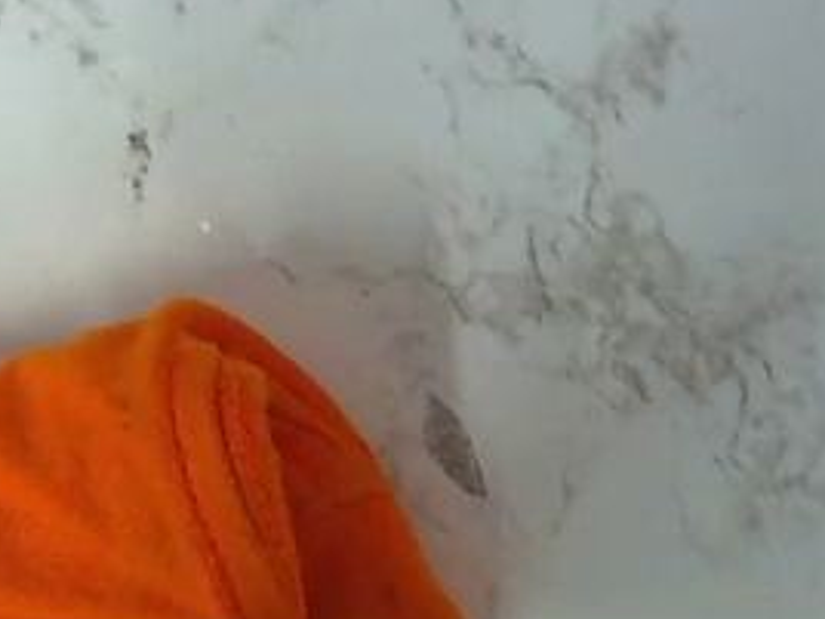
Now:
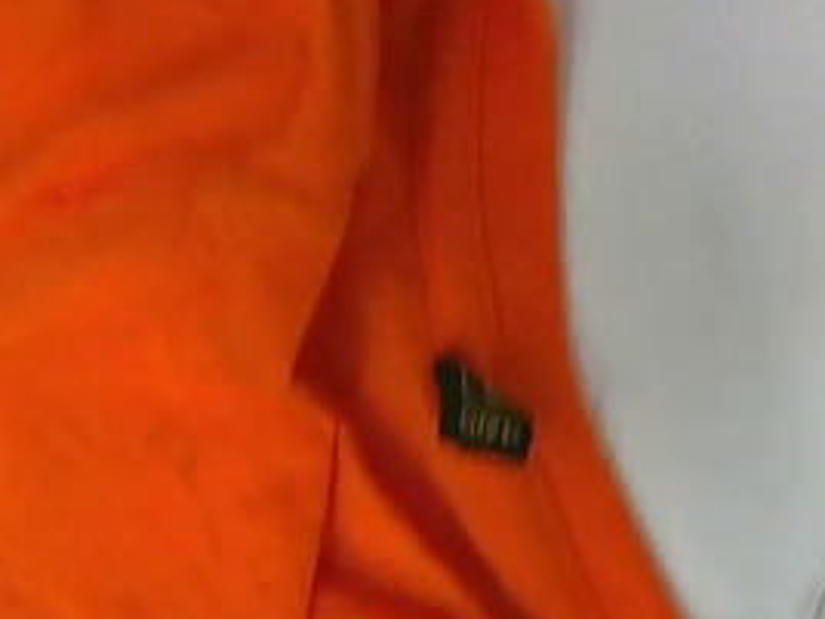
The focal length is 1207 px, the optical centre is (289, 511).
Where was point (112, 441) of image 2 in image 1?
out of view
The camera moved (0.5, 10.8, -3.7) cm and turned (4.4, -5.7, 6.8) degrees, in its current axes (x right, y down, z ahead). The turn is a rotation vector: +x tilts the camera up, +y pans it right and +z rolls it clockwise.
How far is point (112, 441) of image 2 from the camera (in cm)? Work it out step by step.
Same point in image 1: out of view, so can't triangulate
Depth ~ 23.5 cm
